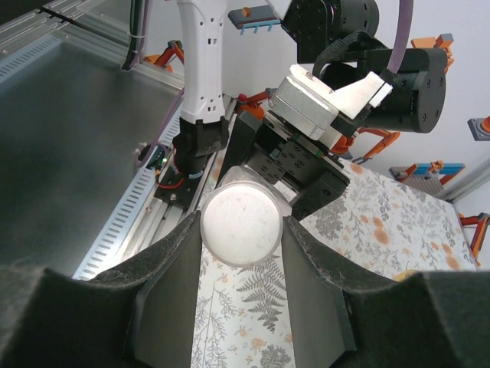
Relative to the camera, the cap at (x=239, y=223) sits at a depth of 138 millimeters.
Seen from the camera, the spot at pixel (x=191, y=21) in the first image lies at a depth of 430 millimeters.
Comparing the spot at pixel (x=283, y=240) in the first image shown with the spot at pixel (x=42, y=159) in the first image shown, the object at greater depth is the spot at pixel (x=42, y=159) in the first image shown.
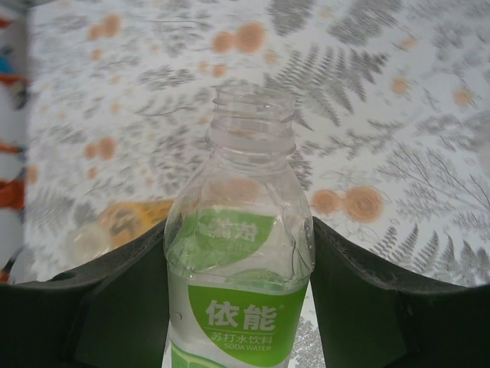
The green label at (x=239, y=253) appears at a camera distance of 116 millimeters.
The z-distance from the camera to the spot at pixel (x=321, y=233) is 118 millimeters.
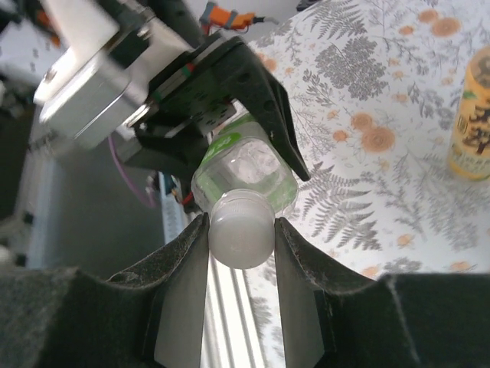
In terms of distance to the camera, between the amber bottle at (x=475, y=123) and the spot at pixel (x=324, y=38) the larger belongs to the spot at pixel (x=324, y=38).
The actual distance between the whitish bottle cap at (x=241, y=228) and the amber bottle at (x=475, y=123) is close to 266 millimeters.
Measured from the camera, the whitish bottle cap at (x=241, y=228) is 138 millimeters away.
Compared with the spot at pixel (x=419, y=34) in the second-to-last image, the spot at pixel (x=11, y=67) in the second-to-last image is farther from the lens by 323 millimeters.
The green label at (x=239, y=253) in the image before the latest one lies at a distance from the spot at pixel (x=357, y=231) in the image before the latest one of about 252 millimeters.
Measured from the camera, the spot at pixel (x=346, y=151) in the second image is 337 millimeters away.
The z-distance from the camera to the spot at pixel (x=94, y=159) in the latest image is 739 millimeters.
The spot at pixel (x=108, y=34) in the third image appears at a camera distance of 112 millimeters.
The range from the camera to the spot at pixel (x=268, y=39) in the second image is 377 millimeters.
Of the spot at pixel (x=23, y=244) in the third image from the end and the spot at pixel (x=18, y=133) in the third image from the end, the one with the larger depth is the spot at pixel (x=18, y=133) in the third image from the end.
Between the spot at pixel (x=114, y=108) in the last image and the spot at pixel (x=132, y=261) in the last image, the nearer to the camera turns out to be the spot at pixel (x=114, y=108) in the last image.
